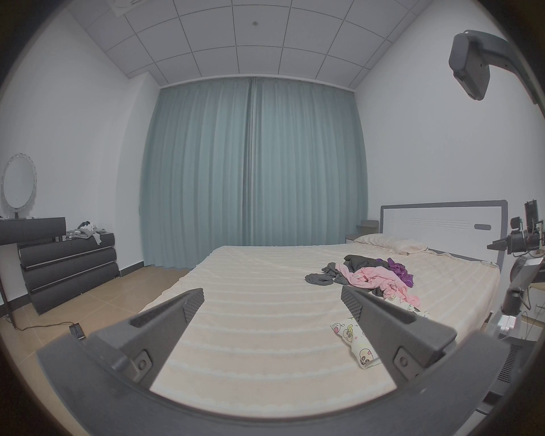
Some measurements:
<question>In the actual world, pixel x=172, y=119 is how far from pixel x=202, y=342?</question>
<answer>About 2.60 meters.</answer>
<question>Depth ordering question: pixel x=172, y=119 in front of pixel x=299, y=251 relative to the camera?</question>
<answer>No.</answer>
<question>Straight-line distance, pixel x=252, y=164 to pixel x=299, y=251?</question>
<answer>About 1.19 meters.</answer>
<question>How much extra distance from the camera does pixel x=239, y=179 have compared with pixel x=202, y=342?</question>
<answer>About 1.50 meters.</answer>
